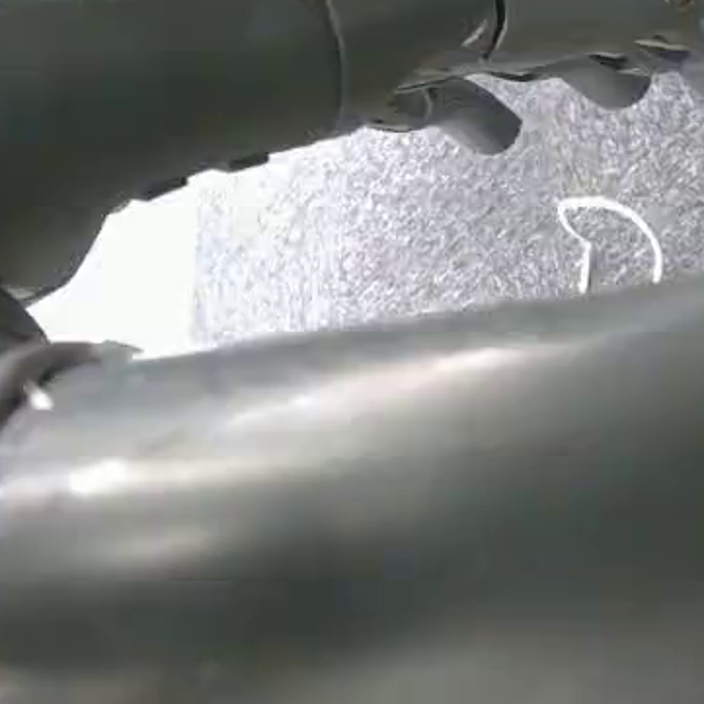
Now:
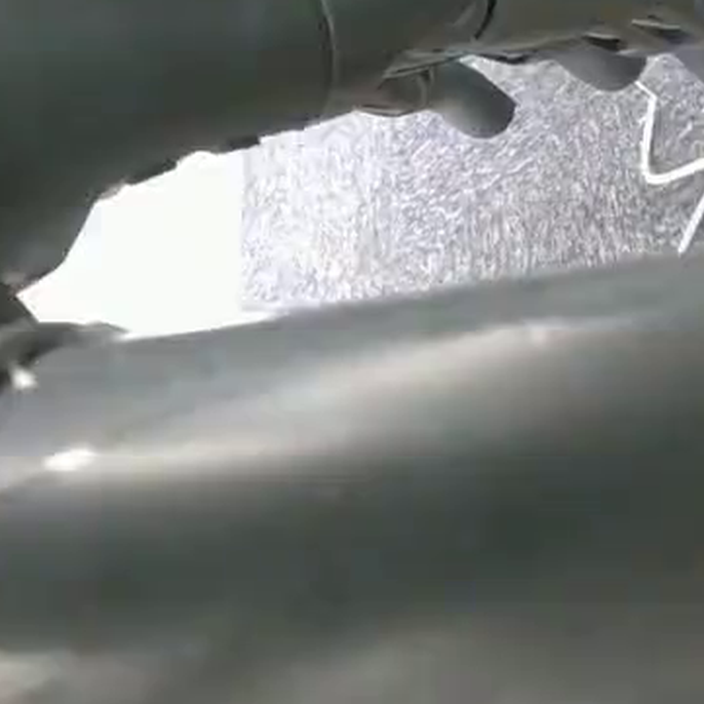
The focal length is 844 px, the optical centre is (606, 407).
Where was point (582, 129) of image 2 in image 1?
[522, 274]
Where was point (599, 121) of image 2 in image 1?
[539, 267]
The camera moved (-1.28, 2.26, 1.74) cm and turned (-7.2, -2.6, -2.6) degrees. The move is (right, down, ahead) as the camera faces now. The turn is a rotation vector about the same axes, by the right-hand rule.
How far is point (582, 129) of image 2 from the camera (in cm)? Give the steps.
Same point in image 1: (522, 274)
Lens distortion: small
With the camera's turn undone = (522, 274) rotated by (7.2, 2.6, 2.6) degrees = (567, 160)
Parallax in y = 160 - 129 = 31 px
Pixels from centre = 160 - 407 = -247 px
Depth = (focal length * move down - pixels from centre * move ahead) / parallax = (844 * 2.26 - (-247) * 1.74) / 31 = (1907.44 - (-429.78)) / 31 = 2337.22 / 31 = 75.4 cm
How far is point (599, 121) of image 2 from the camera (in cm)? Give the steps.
Same point in image 1: (539, 267)
Lens distortion: small
With the camera's turn undone = (539, 267) rotated by (7.2, 2.6, 2.6) degrees = (585, 153)
Parallax in y = 153 - 121 = 32 px
Pixels from centre = 153 - 407 = -254 px
Depth = (focal length * move down - pixels from centre * move ahead) / parallax = (844 * 2.26 - (-254) * 1.74) / 32 = (1907.44 - (-441.96)) / 32 = 2349.4 / 32 = 73.4 cm
